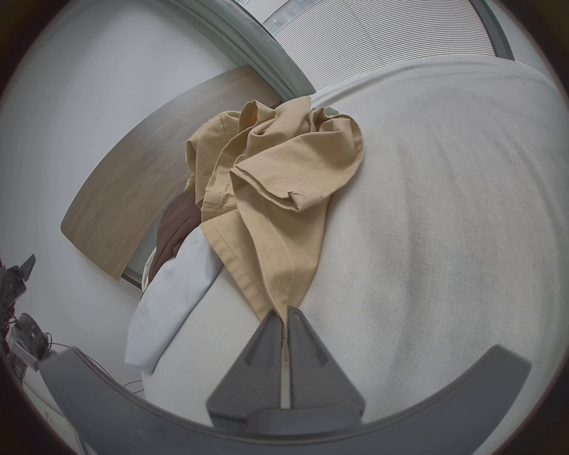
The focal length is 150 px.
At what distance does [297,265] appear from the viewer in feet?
0.295

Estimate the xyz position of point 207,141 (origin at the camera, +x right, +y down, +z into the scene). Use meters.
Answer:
(-0.110, -0.124, 0.189)

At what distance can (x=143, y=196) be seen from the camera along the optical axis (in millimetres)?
516

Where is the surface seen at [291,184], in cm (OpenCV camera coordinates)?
(0.5, -3.2, 11.2)

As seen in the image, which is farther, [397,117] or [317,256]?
[397,117]

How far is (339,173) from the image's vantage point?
129 mm

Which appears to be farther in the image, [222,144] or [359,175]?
[222,144]

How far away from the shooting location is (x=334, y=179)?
123 mm

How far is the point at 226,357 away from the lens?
0.090 metres

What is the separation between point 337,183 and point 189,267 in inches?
8.31

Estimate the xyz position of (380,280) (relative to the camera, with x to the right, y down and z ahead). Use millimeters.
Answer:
(50, 27, 69)

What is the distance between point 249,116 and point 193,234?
19.6 cm

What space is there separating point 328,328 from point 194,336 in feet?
0.457

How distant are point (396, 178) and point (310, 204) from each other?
7.1 centimetres

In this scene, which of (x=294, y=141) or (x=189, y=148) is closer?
(x=294, y=141)

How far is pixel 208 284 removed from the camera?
6.42 inches

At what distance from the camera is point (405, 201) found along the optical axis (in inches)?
3.28

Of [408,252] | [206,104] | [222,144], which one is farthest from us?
[206,104]

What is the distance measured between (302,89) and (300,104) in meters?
1.026

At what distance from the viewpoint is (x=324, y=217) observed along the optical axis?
0.110 metres

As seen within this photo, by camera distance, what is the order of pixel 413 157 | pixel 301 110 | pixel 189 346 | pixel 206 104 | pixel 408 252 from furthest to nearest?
pixel 206 104 → pixel 301 110 → pixel 189 346 → pixel 413 157 → pixel 408 252

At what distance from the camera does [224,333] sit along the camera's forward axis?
4.21 inches

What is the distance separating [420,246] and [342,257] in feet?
0.148
